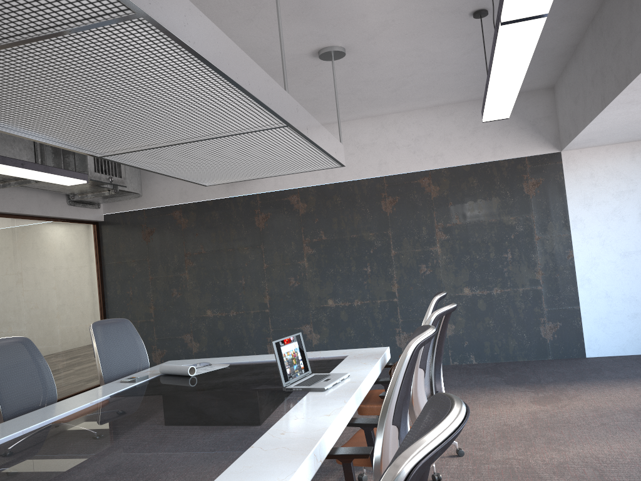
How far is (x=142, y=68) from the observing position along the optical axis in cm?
231

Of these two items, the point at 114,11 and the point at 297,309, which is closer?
the point at 114,11

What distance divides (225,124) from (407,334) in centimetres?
474

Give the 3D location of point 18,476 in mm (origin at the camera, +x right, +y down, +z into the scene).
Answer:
(-1142, 891, 2100)

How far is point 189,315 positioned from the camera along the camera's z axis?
8038 millimetres

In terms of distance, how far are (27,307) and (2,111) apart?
4.97 metres

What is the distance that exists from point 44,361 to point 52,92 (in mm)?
2087

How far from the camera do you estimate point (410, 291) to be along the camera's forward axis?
7.28 meters

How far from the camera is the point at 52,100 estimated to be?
2584 millimetres

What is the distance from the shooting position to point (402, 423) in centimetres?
220

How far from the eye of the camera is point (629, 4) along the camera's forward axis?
3949 millimetres

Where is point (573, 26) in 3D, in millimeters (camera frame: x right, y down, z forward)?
(2290, -1934, 5021)

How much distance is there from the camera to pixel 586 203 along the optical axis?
6798 mm

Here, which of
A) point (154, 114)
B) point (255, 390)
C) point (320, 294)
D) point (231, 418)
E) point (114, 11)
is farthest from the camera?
point (320, 294)

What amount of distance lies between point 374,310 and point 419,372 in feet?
15.6

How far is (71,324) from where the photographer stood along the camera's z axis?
7.64 meters

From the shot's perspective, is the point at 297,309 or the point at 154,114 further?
the point at 297,309

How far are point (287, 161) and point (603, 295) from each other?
14.6 ft

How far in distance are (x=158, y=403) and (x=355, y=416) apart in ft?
8.23

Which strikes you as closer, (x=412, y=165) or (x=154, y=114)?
(x=154, y=114)

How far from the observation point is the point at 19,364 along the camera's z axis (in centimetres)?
358

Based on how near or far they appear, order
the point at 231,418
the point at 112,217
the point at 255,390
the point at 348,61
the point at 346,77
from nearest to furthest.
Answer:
the point at 231,418 < the point at 255,390 < the point at 348,61 < the point at 346,77 < the point at 112,217

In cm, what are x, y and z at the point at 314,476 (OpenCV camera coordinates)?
(-4, 161, 379)
